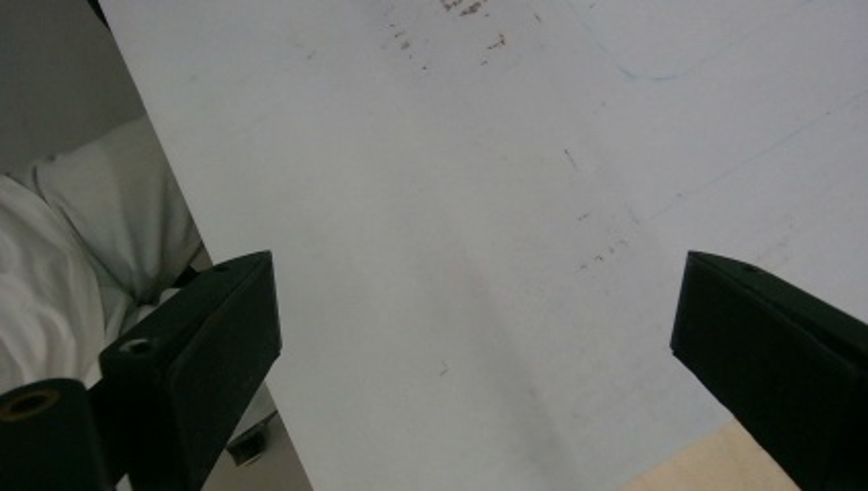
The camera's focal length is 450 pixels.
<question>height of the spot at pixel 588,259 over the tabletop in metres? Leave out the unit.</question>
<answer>0.000</answer>
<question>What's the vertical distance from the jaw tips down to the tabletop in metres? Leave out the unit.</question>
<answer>0.163</answer>
